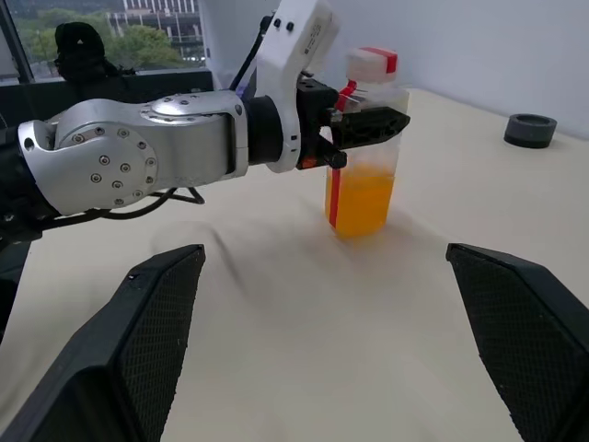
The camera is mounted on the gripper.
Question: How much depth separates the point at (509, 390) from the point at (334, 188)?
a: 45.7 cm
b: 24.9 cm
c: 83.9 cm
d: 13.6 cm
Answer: b

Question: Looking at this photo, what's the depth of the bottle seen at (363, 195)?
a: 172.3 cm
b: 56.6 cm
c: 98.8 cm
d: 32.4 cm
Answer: d

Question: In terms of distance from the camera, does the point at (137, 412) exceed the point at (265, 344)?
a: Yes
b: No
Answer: b

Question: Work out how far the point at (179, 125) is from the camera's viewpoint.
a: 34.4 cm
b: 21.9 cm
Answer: b

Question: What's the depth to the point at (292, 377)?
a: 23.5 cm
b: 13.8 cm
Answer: a

